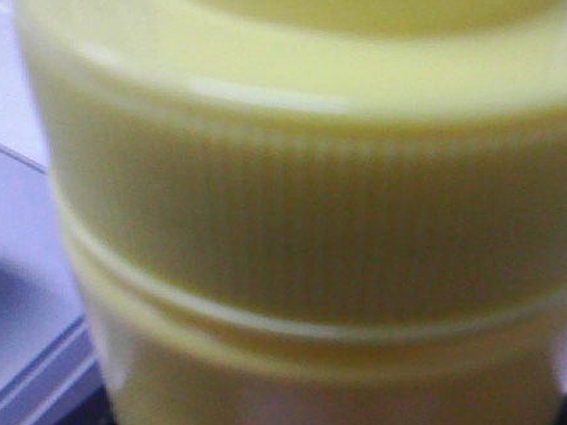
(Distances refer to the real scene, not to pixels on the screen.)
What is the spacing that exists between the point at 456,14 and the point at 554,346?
3.4 centimetres

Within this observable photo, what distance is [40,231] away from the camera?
11.67 inches

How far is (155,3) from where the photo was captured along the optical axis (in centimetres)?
6.3

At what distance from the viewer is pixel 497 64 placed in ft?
0.199

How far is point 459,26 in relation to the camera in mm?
63

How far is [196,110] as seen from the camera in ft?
0.146

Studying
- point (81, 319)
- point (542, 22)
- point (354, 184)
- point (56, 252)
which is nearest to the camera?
point (354, 184)

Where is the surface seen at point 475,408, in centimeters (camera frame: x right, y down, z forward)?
(1.5, 1.6, 4.9)

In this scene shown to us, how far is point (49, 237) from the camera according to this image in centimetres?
29.4

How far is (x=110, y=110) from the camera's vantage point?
0.049m

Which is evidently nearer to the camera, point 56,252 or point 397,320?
point 397,320

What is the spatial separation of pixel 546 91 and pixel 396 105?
25 millimetres

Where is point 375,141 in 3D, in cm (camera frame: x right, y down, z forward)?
(0.6, -0.5, 4.2)

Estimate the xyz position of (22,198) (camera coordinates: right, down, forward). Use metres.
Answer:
(-0.123, -0.006, 0.313)

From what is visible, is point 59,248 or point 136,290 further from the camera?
point 59,248

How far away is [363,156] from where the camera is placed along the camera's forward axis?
4.2 centimetres

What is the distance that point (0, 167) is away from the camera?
1.077 ft

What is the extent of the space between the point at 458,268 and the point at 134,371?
27mm

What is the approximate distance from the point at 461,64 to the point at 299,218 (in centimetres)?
2.5

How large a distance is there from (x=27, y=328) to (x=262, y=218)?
24.1cm

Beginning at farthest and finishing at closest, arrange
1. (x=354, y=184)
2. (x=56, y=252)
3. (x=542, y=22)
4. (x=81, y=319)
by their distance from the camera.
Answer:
1. (x=56, y=252)
2. (x=81, y=319)
3. (x=542, y=22)
4. (x=354, y=184)

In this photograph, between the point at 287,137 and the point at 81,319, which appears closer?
the point at 287,137
